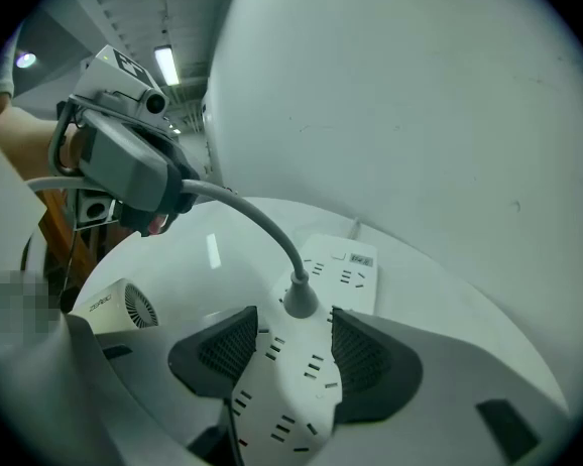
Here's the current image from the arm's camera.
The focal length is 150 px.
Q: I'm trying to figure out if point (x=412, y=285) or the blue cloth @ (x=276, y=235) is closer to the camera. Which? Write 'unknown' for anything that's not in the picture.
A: unknown
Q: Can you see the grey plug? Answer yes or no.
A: Yes
